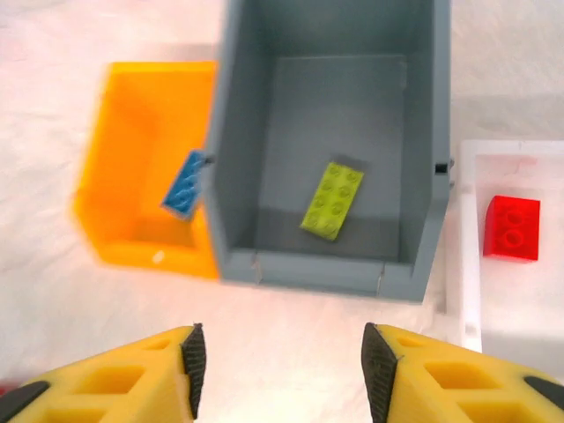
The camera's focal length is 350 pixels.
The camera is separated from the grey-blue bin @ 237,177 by 26.4 cm.
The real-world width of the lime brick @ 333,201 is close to 3.2 cm.
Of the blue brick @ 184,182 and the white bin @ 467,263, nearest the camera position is the white bin.
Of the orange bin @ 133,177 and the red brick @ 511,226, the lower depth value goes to the red brick.
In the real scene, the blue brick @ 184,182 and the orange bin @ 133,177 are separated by 6.1 cm, point to point.
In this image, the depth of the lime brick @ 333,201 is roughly 29.7 cm.
